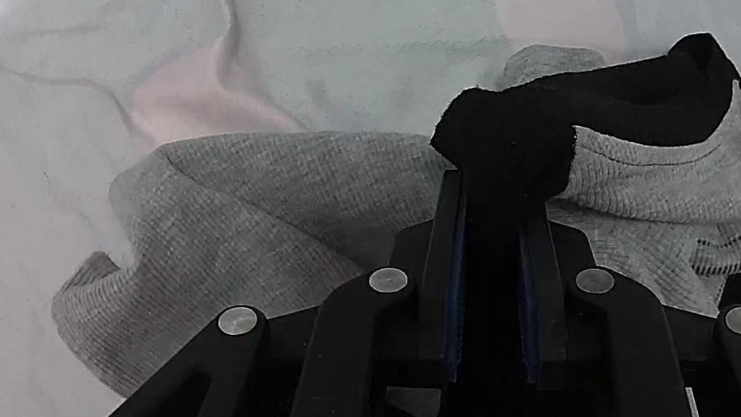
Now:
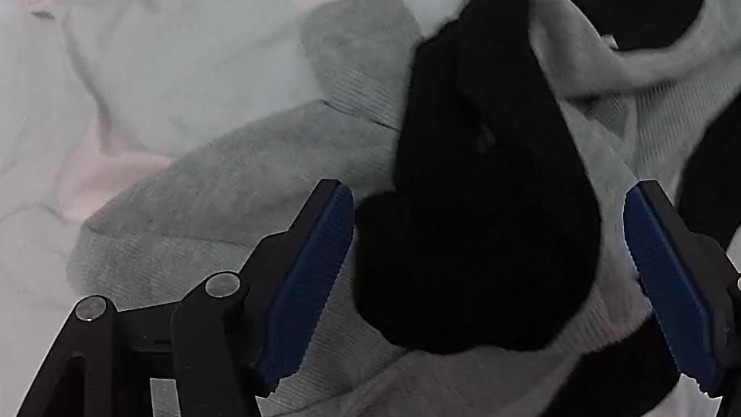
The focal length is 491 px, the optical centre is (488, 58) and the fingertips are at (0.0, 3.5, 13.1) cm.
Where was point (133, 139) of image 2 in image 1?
[258, 82]
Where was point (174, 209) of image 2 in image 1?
[282, 185]
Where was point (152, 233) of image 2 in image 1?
[242, 198]
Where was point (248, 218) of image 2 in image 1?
[369, 232]
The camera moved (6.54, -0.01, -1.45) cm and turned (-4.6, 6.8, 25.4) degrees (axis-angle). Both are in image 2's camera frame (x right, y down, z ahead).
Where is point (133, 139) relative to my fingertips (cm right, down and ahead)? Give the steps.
Same point in image 1: (258, 82)
Lens distortion: too large to triangulate
Depth by eye: about 18.4 cm
Right of the camera: about -16.7 cm
Down from the camera: about 3.8 cm
Offset = (right, down, depth) - fingertips = (-16.7, 3.8, 18.4) - (0.0, 3.5, 13.1) = (-16.7, 0.3, 5.3) cm
Would closing now pinch that exact spot? no
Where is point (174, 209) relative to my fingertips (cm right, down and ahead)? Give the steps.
Same point in image 1: (282, 185)
Lens distortion: too large to triangulate
Depth by eye: about 16.8 cm
Right of the camera: about -13.2 cm
Down from the camera: about 6.3 cm
Offset = (right, down, depth) - fingertips = (-13.2, 6.3, 16.8) - (0.0, 3.5, 13.1) = (-13.2, 2.8, 3.7) cm
Would closing now pinch that exact spot? no
